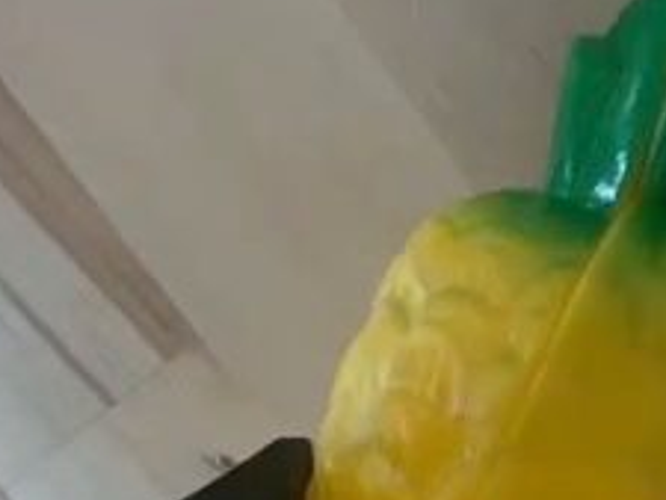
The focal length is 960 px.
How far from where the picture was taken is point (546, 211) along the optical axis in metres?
0.089

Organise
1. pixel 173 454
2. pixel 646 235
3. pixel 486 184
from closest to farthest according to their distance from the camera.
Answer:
pixel 646 235, pixel 486 184, pixel 173 454

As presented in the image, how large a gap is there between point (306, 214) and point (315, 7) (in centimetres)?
2.6

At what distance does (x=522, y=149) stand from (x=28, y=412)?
0.084m

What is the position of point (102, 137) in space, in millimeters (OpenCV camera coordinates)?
(-31, -15, 136)

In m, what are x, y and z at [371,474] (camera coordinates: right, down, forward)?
(0.004, 0.021, 0.088)

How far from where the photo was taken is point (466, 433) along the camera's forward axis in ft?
0.269

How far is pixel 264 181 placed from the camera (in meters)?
0.130

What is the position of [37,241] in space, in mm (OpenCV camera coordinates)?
(-41, -1, 143)

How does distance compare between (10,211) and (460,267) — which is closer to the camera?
(460,267)

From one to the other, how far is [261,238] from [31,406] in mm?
47

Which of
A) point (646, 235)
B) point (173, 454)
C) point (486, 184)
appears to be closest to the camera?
point (646, 235)

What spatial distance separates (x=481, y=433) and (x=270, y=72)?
6.3 centimetres

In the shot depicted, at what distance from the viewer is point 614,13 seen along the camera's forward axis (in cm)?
11.2

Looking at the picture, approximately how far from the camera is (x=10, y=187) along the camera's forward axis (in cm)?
14.2

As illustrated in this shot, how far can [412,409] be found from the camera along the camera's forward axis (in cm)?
8.6

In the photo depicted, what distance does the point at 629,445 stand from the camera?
0.078 meters

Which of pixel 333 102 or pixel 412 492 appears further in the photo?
pixel 333 102

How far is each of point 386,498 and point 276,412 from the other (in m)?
0.052

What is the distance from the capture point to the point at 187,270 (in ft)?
0.447

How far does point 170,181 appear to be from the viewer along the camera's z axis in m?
0.134

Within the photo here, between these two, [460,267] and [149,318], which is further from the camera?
[149,318]
